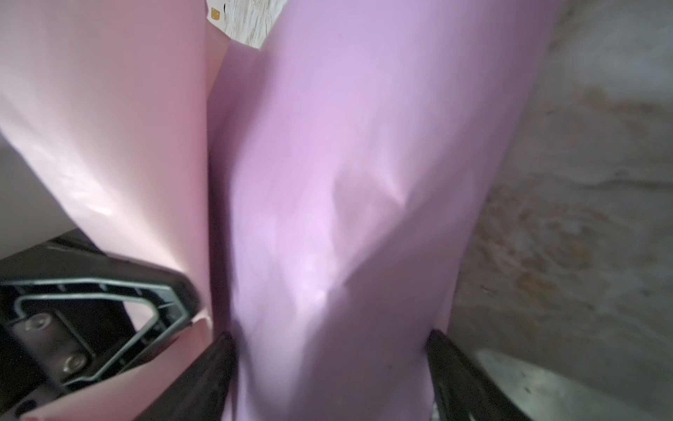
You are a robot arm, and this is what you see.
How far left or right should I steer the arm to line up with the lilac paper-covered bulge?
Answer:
0.7 cm to the right, approximately.
